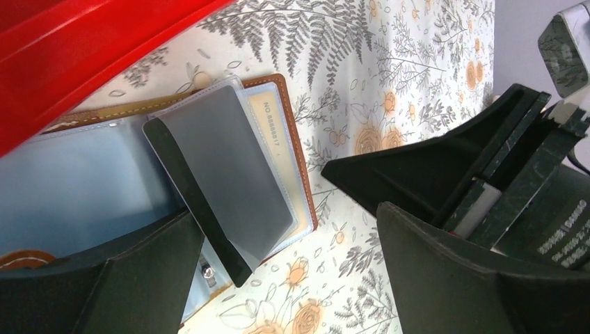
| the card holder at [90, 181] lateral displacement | Left 3 inches |
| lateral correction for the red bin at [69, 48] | Left |
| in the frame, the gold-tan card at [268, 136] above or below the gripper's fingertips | Above |
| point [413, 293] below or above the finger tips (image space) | Below |
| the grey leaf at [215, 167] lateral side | Left |
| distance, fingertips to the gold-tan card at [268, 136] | 2 inches |
